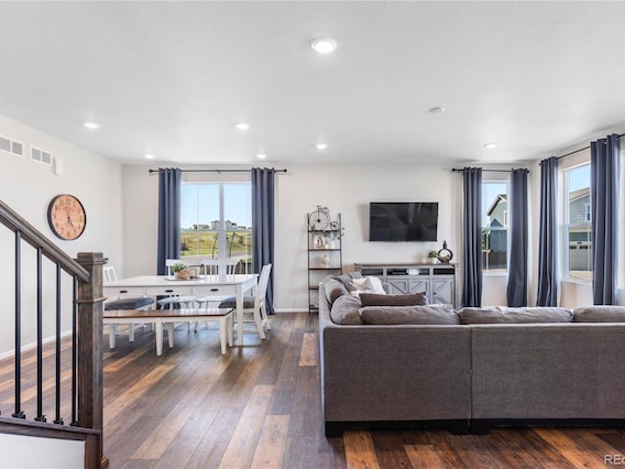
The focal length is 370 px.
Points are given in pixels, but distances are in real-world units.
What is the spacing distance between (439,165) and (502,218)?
1.44 m

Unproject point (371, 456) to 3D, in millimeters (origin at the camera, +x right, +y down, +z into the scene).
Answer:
(330, 1236, 2046)

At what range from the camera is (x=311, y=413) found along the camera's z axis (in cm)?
258

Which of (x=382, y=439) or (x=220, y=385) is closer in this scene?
(x=382, y=439)

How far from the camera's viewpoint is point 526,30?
7.47ft

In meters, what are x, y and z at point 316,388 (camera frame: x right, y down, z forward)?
(0.03, 1.26, 3.02)

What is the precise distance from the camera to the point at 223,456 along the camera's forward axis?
6.88 ft

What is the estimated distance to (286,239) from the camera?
6.33 metres

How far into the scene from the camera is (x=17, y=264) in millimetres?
1441

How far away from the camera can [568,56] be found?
8.51ft

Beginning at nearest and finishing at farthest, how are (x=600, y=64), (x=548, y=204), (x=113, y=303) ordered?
1. (x=600, y=64)
2. (x=113, y=303)
3. (x=548, y=204)

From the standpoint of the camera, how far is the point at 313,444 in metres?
2.19

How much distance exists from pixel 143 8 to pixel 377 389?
103 inches

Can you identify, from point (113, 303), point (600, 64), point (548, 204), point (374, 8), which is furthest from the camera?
point (548, 204)

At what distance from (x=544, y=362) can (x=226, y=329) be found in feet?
10.2

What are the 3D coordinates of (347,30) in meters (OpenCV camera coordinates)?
(0.22, -1.28, 2.30)

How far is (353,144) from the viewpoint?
5.04 metres

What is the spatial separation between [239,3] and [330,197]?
4.37 m

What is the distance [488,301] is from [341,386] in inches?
195

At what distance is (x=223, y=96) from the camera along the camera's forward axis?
3.38 m

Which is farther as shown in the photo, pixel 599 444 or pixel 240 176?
pixel 240 176

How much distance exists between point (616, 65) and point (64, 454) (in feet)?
14.0

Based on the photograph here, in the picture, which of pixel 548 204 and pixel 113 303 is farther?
pixel 548 204
